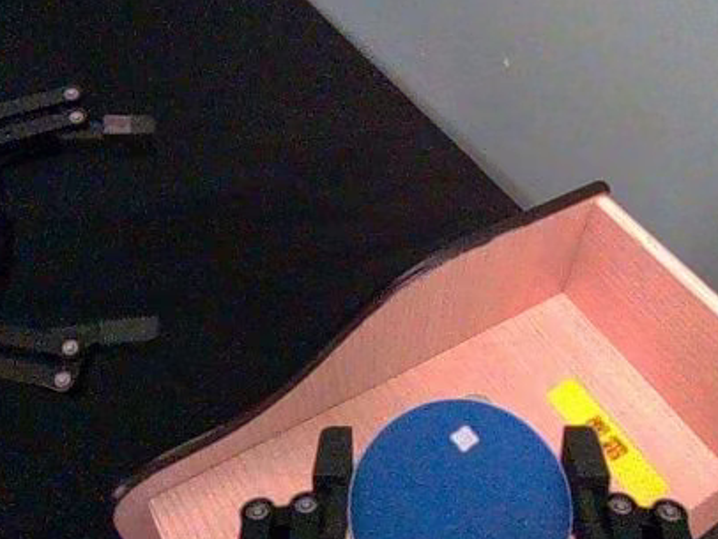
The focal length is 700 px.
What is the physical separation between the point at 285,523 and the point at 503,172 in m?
0.348

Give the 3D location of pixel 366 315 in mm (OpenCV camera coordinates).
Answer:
(3, 14, 220)

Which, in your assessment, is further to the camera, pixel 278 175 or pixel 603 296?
pixel 278 175

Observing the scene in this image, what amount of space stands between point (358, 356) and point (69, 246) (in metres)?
0.238

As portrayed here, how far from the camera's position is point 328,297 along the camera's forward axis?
1.260ft

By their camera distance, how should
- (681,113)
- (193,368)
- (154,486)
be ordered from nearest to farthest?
(154,486) < (681,113) < (193,368)

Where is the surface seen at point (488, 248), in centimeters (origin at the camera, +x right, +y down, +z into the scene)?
(4.3, -0.7, 22.7)

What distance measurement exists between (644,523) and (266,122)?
1.304ft

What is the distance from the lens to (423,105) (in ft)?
1.653

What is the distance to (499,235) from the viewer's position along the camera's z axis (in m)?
0.226

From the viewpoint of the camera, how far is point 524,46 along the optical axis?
0.378 metres

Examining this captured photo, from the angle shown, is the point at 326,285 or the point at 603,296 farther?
the point at 326,285

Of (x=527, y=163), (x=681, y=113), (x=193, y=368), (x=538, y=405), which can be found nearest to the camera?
(x=538, y=405)

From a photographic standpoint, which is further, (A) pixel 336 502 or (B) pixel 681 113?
(B) pixel 681 113

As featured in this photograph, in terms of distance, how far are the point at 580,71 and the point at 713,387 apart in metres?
0.191

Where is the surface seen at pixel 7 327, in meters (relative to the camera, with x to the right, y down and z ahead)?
(-0.109, 0.018, 0.229)

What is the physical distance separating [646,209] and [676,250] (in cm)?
2.6

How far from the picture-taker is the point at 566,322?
0.270m

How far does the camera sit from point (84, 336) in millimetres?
232

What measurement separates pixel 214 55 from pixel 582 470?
1.531 feet

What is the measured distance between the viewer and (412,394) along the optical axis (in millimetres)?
250

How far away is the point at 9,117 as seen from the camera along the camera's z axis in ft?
0.826

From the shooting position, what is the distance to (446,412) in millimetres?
158
